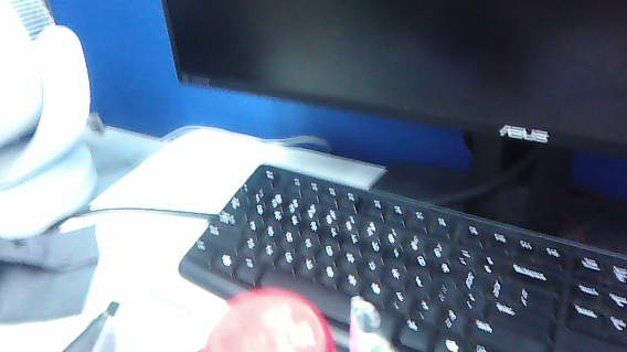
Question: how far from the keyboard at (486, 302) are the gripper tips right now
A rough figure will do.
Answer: 0.33m

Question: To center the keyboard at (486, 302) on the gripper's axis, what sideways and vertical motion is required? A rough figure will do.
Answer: right: 0.15m; down: 0.22m

